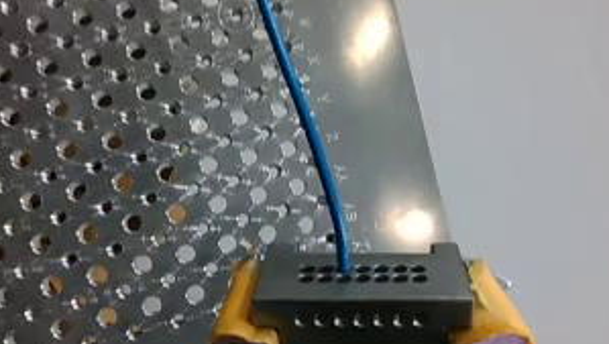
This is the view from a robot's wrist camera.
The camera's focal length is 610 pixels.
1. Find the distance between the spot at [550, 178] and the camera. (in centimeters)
It's 34.1 cm away.
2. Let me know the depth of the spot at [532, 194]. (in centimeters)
33.9 cm or so.
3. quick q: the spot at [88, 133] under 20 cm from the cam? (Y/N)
N
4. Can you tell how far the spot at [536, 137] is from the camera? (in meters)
Maybe 0.342 m.
